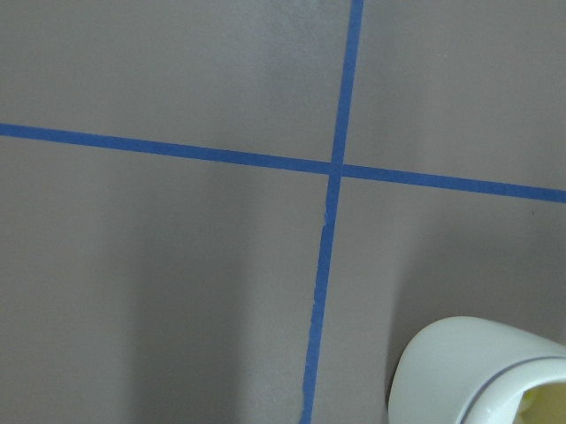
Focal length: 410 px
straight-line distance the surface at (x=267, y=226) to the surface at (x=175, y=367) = 136mm
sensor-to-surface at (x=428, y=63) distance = 336mm
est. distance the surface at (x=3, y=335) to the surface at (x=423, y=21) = 429mm
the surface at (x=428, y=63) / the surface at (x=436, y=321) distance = 211mm
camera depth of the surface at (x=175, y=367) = 331mm
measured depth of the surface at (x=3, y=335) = 331mm
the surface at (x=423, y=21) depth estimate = 336mm
